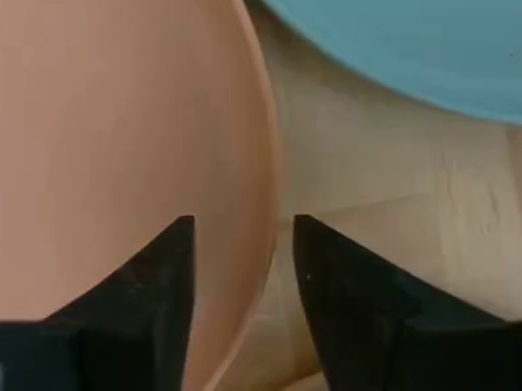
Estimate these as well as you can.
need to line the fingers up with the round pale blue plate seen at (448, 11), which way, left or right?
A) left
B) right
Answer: B) right
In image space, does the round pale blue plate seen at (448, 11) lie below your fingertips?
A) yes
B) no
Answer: B) no
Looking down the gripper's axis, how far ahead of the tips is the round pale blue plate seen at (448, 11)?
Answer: 2.1 centimeters
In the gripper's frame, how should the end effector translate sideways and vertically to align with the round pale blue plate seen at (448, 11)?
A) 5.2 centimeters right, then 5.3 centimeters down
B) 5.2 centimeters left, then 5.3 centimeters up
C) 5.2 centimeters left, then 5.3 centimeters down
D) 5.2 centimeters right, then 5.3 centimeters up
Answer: D) 5.2 centimeters right, then 5.3 centimeters up
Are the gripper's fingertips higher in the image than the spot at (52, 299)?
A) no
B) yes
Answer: B) yes
